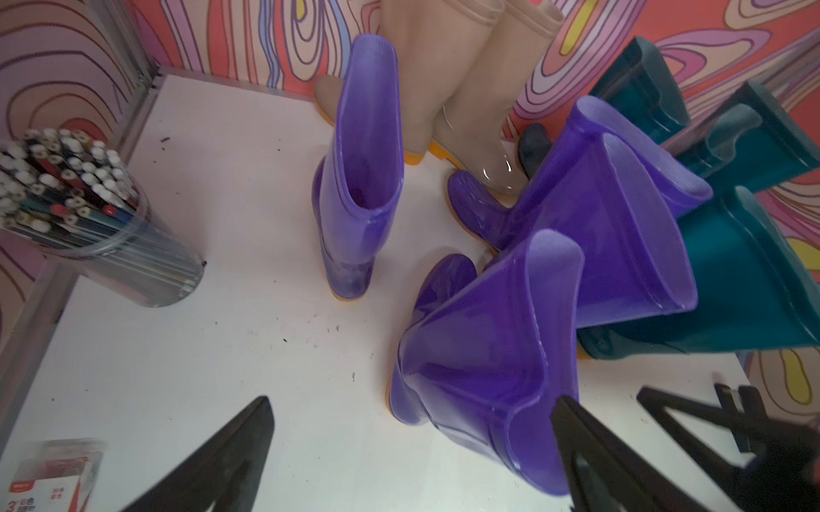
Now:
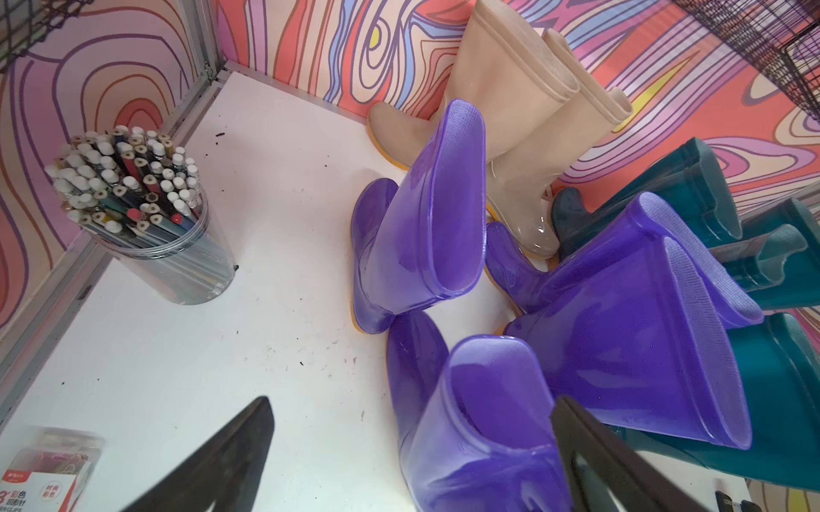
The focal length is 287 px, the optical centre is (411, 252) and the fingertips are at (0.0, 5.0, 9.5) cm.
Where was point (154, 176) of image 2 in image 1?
[73, 171]
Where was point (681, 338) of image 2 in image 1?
[626, 224]
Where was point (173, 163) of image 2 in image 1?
[94, 158]
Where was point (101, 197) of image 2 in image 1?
[20, 199]
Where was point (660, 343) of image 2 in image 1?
[610, 237]
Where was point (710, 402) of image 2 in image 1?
[655, 274]
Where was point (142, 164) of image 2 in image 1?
[57, 161]
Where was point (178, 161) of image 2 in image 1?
[99, 155]
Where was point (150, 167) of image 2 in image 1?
[67, 163]
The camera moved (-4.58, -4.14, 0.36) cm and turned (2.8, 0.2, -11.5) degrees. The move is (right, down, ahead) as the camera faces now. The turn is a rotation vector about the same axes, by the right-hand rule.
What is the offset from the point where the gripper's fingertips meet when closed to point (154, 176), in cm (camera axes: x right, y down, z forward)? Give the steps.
Match in image 1: (73, 171)
Lens distortion: small
With the camera's turn undone = (73, 171) rotated by (-2.8, -0.2, 11.5) degrees = (98, 121)
Shift in x = 98 − 154 = -56 px
Pixels from centre = 98 − 411 = -313 px
Depth = (focal length × move right − pixels from centre × move ahead) ÷ shift = (287 × (-4.58) − (-313) × 0.36) ÷ (-56) = (-1314.46 − (-112.68)) ÷ (-56) = -1201.78 ÷ (-56) = 21.5 cm
Right of the camera ≈ -19.3 cm
Down from the camera ≈ -5.3 cm
Offset = (right, down, depth) − fingertips = (-19.3, -5.3, 21.5) − (0.0, 5.0, 9.5) = (-19.3, -10.3, 12.0) cm
Between the fingers? no
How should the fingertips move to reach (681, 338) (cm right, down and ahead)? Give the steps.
Match in image 1: (626, 224)
Lens distortion: small, but non-square pixels can throw off triangulation
Depth by eye ≈ 23.7 cm
Right of the camera ≈ 22.4 cm
Down from the camera ≈ 6.7 cm
Offset = (right, down, depth) − fingertips = (22.4, 6.7, 23.7) − (0.0, 5.0, 9.5) = (22.4, 1.7, 14.2) cm
Between the fingers? no
